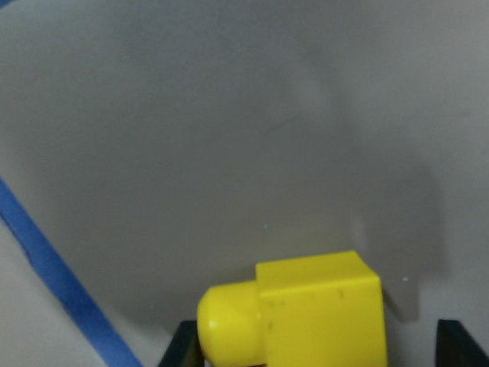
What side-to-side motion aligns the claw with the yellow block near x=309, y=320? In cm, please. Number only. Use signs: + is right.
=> -0.6
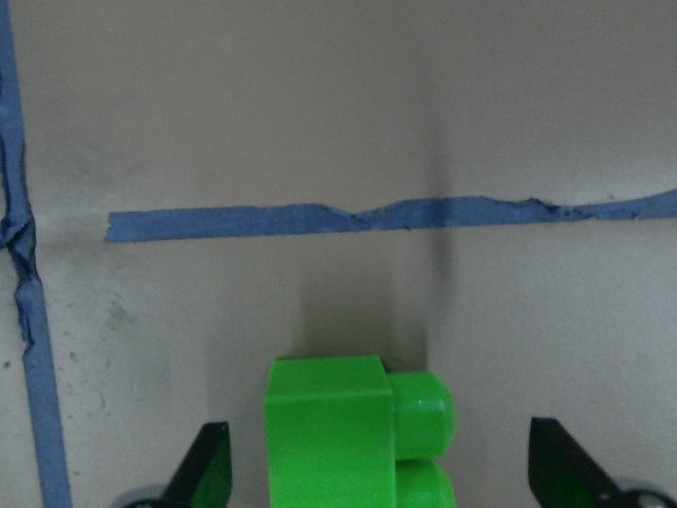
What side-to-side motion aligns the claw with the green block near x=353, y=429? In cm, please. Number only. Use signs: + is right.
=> -0.8
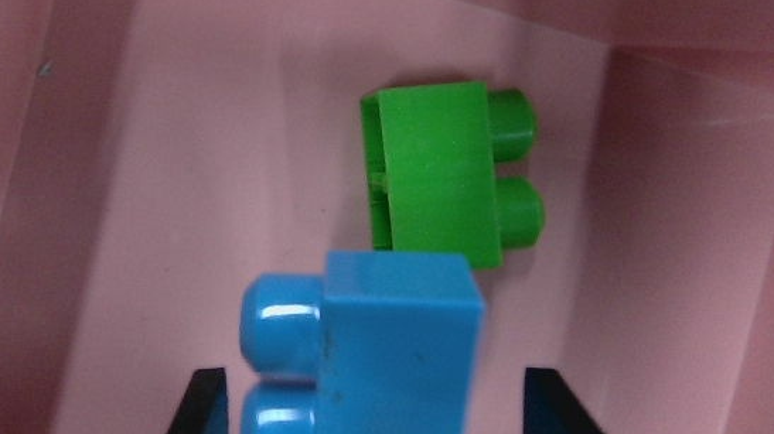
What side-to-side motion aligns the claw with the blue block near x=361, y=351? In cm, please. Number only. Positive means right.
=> -0.6
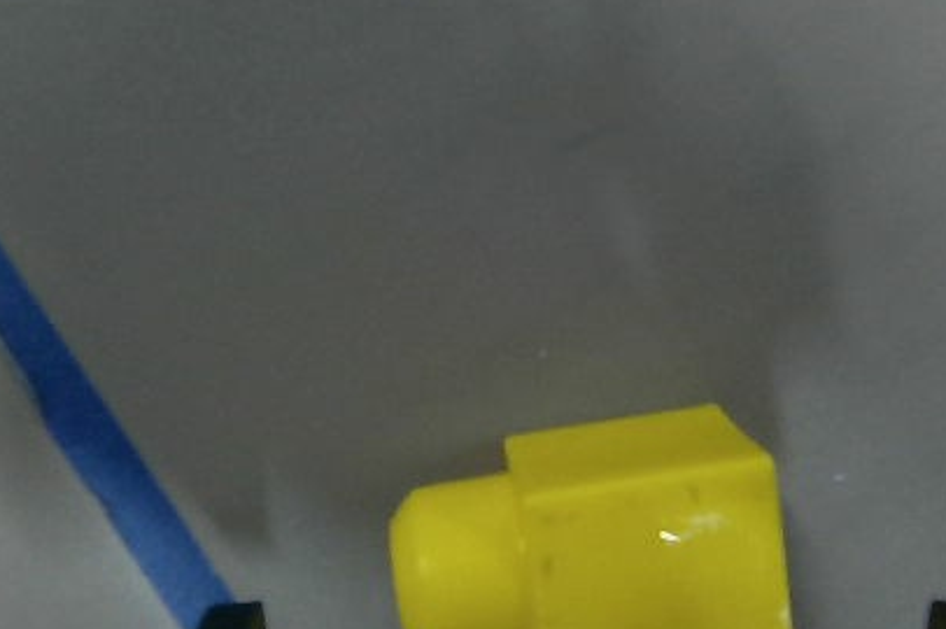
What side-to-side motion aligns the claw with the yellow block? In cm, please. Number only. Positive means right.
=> 0.2
